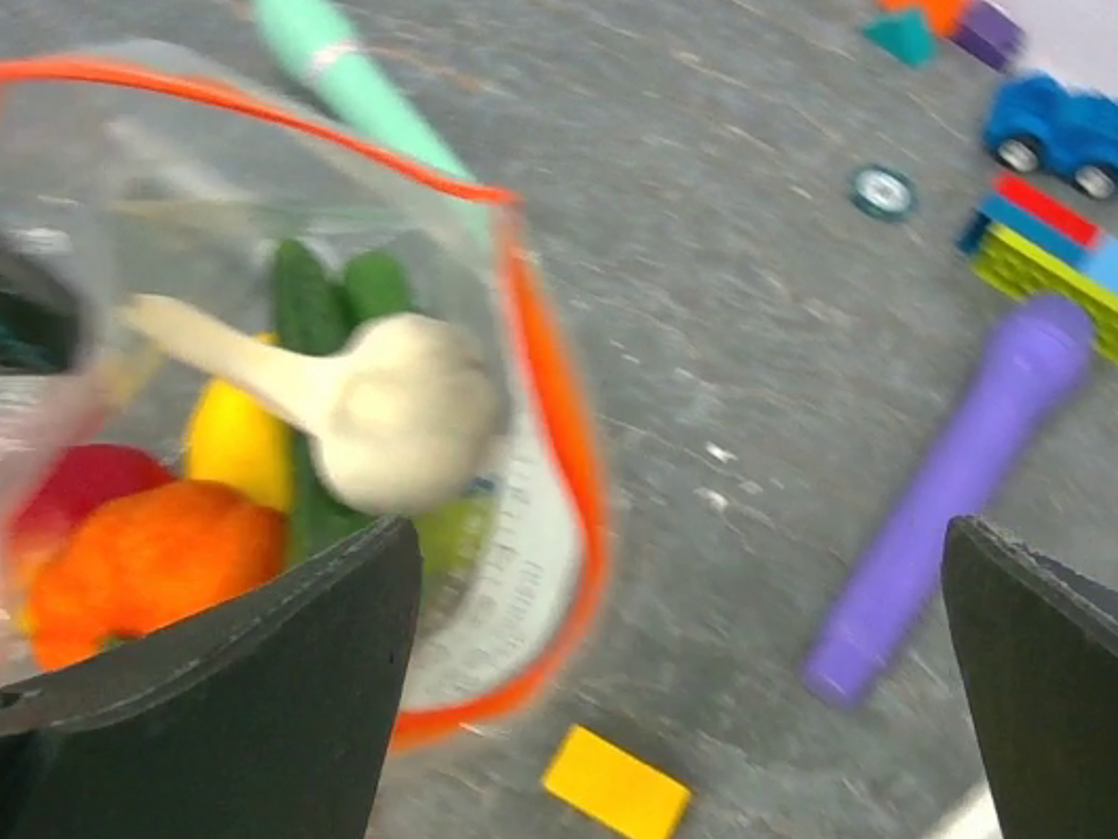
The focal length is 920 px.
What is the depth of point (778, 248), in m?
0.498
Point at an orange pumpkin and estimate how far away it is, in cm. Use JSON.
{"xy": [176, 544], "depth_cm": 26.8}
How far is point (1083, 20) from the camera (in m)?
0.574
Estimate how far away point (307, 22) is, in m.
0.474
